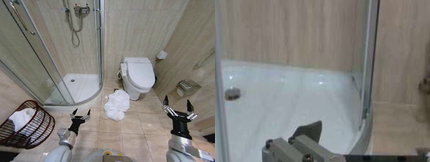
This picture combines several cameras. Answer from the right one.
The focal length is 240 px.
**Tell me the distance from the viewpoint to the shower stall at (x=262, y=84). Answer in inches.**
52.7 in

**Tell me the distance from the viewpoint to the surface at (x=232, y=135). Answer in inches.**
41.8 in

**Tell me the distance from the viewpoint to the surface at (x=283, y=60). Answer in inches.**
55.2 in

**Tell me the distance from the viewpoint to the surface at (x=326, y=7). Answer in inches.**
50.5 in

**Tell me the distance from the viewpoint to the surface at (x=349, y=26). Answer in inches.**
51.1 in

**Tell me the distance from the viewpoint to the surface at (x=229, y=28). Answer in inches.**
54.5 in

